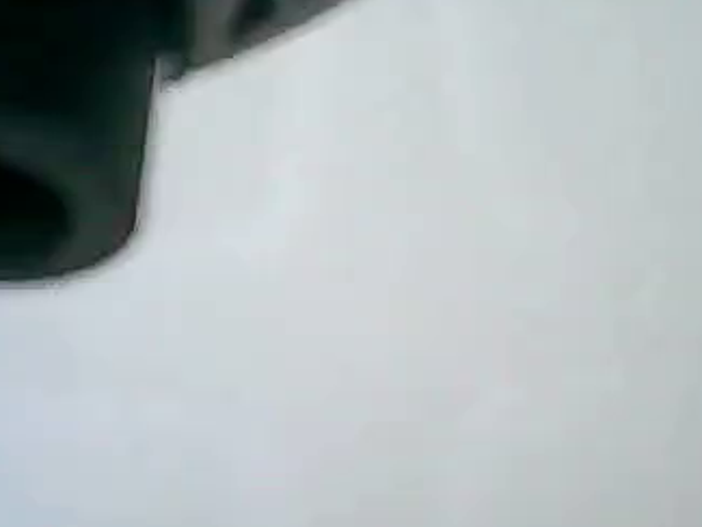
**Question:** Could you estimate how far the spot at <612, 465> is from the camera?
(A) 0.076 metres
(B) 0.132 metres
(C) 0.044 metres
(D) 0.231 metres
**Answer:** D

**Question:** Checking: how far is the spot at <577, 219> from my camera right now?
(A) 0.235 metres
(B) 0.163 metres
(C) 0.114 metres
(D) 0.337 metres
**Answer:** A

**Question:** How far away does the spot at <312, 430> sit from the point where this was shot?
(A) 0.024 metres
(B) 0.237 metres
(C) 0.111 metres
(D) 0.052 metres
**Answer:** B

